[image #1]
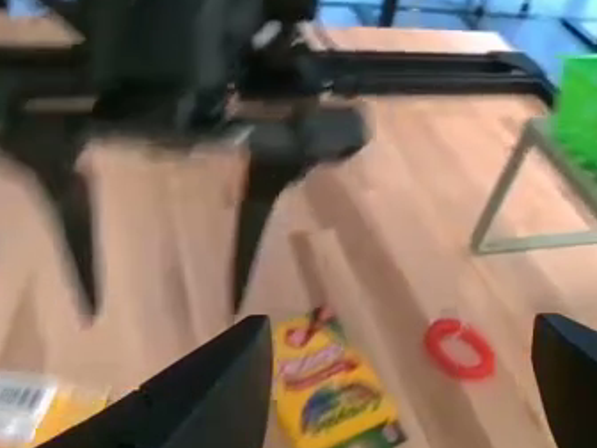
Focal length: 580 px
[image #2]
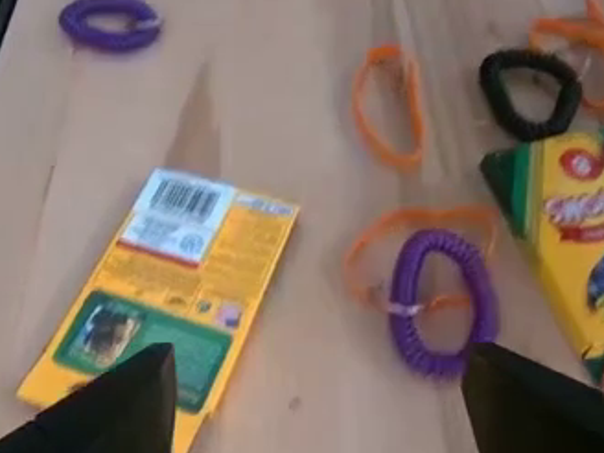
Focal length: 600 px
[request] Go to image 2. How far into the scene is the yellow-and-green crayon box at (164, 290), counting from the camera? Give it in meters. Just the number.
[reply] 0.237
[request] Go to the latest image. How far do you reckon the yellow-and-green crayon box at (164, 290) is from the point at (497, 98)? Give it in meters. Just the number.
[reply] 0.183
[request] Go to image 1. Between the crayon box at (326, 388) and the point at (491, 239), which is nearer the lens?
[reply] crayon box at (326, 388)
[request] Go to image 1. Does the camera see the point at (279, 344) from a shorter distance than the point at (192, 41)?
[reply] No
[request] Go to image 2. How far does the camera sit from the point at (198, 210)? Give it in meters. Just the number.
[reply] 0.258
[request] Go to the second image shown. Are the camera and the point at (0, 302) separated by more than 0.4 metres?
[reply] No
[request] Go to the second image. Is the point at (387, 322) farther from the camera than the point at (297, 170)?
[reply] No
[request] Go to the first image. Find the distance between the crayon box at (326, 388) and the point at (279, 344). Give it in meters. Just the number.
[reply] 0.046
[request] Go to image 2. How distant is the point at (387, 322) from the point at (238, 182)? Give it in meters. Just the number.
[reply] 0.097
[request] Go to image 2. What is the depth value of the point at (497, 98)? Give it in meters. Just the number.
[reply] 0.295
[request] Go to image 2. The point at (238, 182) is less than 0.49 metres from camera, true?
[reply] Yes
